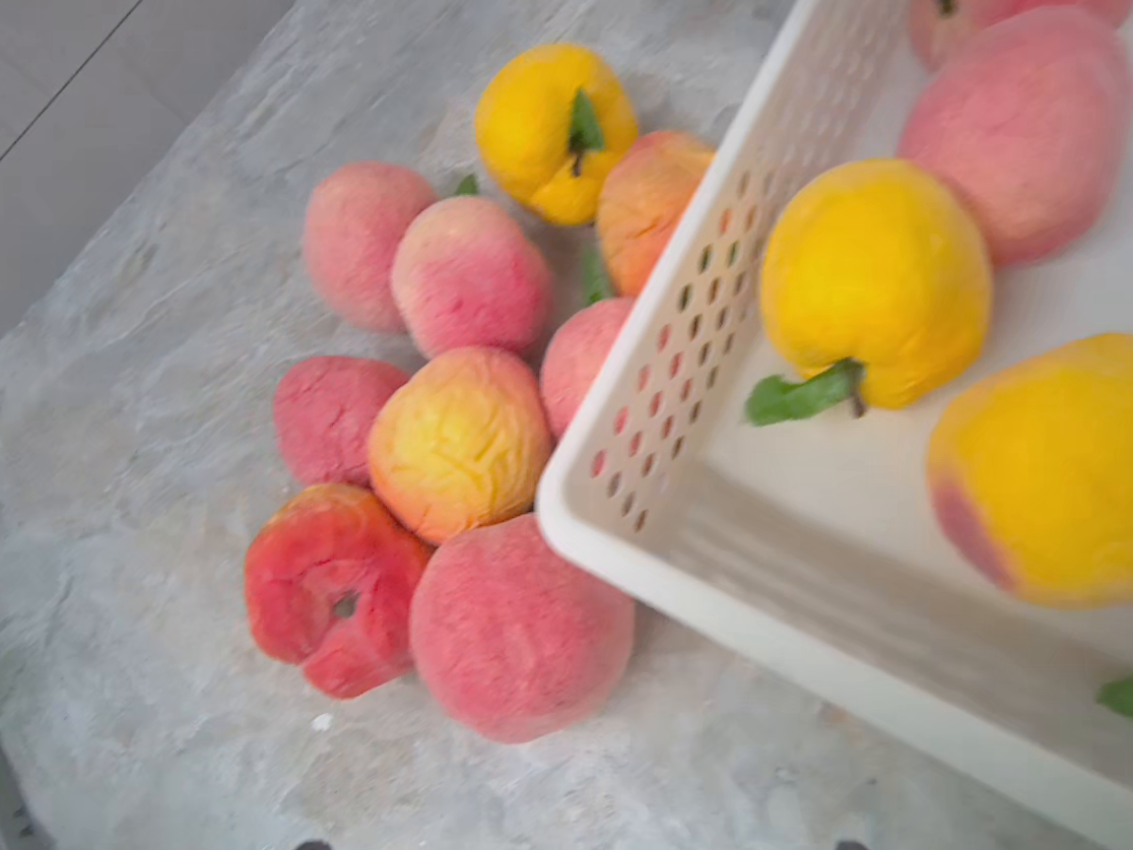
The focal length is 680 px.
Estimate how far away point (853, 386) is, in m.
0.224
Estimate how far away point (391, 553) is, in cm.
25.0
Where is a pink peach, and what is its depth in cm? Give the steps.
Pixel: (520, 629)
Endpoints: (432, 564), (599, 708)
Apparent size = √((599 − 432)² + (708 − 564)²) = 221 px
Physical size ≈ 6.9 cm
Distance from the camera = focal length × physical size / apparent size = 680 × 6.9 / 221 = 21.2 cm
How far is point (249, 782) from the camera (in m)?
0.294
